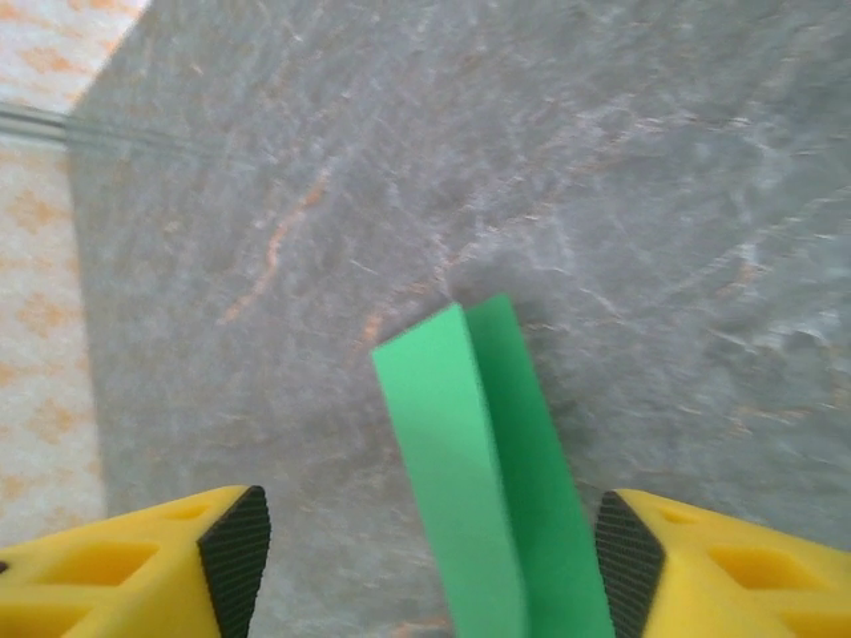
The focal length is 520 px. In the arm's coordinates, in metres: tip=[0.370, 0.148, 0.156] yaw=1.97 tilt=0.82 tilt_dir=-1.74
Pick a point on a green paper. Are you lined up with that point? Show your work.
Green paper: pixel (495, 492)
Spot straight below the gripper: (680, 392)
Gap right in the image ≈ -0.078 m
Gap up in the image ≈ -0.056 m
Image right, in the arm's axes = (cos(yaw), sin(yaw)) = (cos(1.97), sin(1.97)) = (-0.389, 0.921)
Image up, in the arm's axes = (-sin(yaw), cos(yaw)) = (-0.921, -0.389)
Move = gap right · image right + gap up · image up = -0.078 · (-0.389, 0.921) + (-0.056) · (-0.921, -0.389) = (0.082, -0.050) m
Goal = tip + move = (0.370, 0.148) + (0.082, -0.050) = (0.452, 0.098) m
Distance to move = √(0.082² + (-0.050)²) = 0.096 m
Lined up (within 0.02 m)? 0.096 ≥ 0.02, so no
